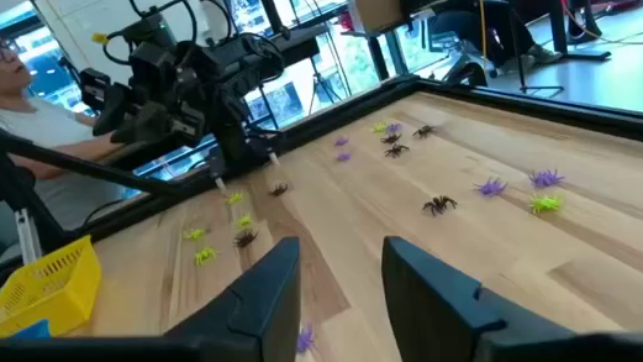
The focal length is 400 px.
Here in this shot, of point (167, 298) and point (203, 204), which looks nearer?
point (167, 298)

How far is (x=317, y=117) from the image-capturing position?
79.7 cm

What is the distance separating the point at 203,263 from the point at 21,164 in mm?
503

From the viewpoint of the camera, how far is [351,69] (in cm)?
326.2

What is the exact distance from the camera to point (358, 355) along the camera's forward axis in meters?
0.292

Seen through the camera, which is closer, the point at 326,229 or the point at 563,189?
the point at 563,189

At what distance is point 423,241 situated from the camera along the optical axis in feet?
1.244

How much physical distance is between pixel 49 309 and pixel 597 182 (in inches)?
22.85

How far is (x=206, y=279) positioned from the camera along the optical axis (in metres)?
0.457

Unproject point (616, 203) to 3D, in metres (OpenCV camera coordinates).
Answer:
(0.243, 0.018, 0.335)

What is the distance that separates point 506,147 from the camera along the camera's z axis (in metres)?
0.475

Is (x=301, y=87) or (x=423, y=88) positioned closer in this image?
(x=423, y=88)

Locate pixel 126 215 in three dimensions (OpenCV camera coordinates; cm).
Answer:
(-35.7, 6.3, 71.7)

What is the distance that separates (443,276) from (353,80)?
332.6cm

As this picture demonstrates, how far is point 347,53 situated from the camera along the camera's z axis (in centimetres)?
321.9

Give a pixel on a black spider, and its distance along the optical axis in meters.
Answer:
[438,204], 0.424 meters

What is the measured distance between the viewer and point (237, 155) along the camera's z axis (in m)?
0.730

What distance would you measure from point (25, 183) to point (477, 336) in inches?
31.77
